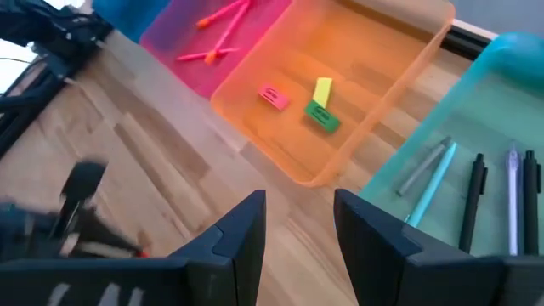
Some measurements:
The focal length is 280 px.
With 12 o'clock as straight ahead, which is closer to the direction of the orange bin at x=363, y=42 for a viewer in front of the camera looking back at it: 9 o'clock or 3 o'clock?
9 o'clock.
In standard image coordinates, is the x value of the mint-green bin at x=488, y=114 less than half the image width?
No.
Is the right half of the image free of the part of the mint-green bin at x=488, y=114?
No.
